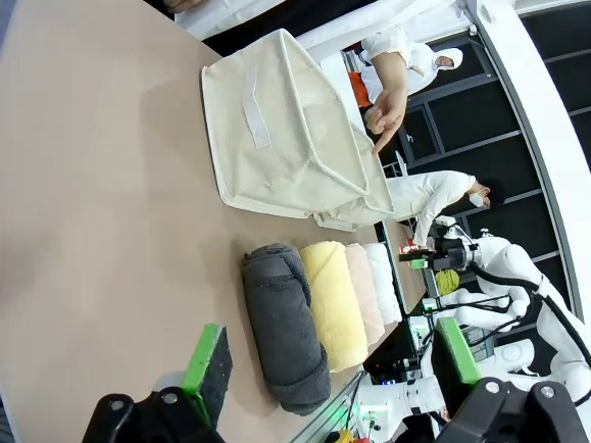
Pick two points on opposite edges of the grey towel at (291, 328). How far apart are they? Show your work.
Real size: about 7.4 cm
Opposite edges: (255, 338), (314, 323)
Size in the image = sqrt((314 - 255)^2 + (338 - 323)^2) = 61 px
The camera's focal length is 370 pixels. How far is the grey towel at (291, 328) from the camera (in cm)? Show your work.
Distance = focal length * real size / size in the image = 370 * 7.4 / 61 = 44.9 cm
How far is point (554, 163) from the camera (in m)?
3.622
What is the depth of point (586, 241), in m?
3.468
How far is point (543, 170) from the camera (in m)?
3.742
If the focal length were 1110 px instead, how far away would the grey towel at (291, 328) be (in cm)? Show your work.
Distance = focal length * real size / size in the image = 1110 * 7.4 / 61 = 134.7 cm
